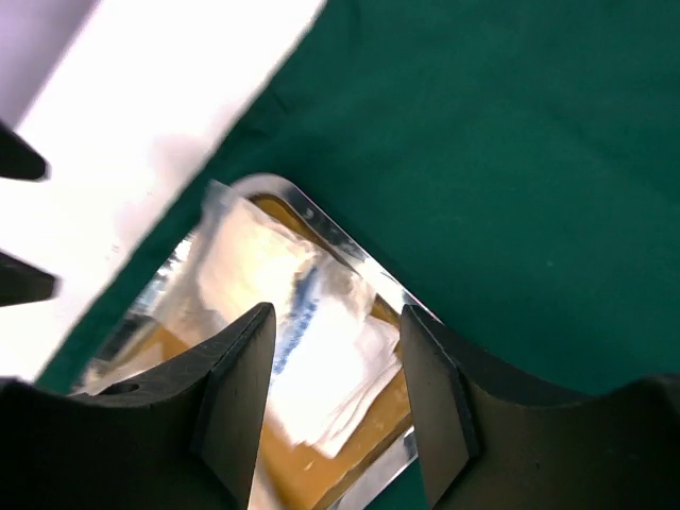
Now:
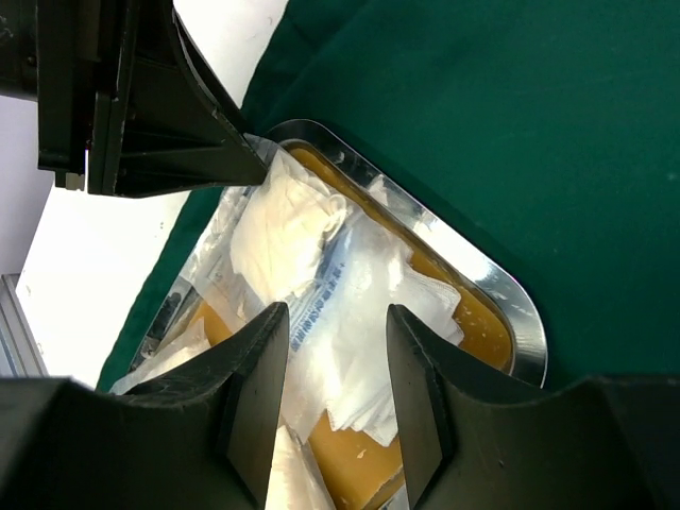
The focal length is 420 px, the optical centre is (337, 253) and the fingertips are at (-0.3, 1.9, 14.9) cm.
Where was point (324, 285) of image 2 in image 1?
[299, 317]
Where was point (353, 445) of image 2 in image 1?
[301, 459]
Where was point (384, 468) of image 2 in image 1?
[328, 477]
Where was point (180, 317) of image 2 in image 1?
[134, 341]
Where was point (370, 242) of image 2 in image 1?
[340, 283]
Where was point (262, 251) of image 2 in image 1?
[233, 286]
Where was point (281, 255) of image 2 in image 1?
[254, 291]
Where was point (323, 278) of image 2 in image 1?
[298, 311]
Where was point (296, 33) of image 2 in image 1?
[276, 101]
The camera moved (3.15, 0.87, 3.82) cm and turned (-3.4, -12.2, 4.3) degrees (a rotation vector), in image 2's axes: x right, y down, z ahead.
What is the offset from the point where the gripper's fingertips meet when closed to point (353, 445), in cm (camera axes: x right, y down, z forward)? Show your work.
In image 1: (301, 459)
Lens distortion: small
Corrected for the turn = (301, 459) rotated by (3.4, 12.2, -4.3) degrees = (405, 429)
Shift in x = 405 - 353 = 52 px
Pixels from centre = 405 - 337 = 68 px
Depth = (focal length * move right - pixels from centre * move ahead) / shift = (420 * 3.15 - 68 * 3.82) / 52 = (1323 - 259.76) / 52 = 1063.24 / 52 = 20.4 cm
Right of the camera = (x - centre x) * depth / focal length = (353 - 337) * 20.4 / 420 = 0.8 cm
Down from the camera = (y - centre y) * depth / focal length = (445 - 253) * 20.4 / 420 = 9.3 cm
Offset = (right, down, depth) - fingertips = (0.8, 9.3, 20.4) - (-0.3, 1.9, 14.9) = (1.1, 7.4, 5.5) cm
Between the fingers? no
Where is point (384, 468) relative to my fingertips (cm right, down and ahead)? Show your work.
In image 1: (328, 477)
Lens distortion: small
Corrected for the turn = (328, 477) rotated by (3.4, 12.2, -4.3) degrees = (433, 447)
Shift in x = 433 - 384 = 49 px
Pixels from centre = 433 - 337 = 96 px
Depth = (focal length * move right - pixels from centre * move ahead) / shift = (420 * 3.15 - 96 * 3.82) / 49 = (1323 - 366.72) / 49 = 956.28 / 49 = 19.5 cm
Right of the camera = (x - centre x) * depth / focal length = (384 - 337) * 19.5 / 420 = 2.2 cm
Down from the camera = (y - centre y) * depth / focal length = (468 - 253) * 19.5 / 420 = 10.0 cm
Offset = (right, down, depth) - fingertips = (2.2, 10.0, 19.5) - (-0.3, 1.9, 14.9) = (2.5, 8.1, 4.6) cm
Between the fingers? no
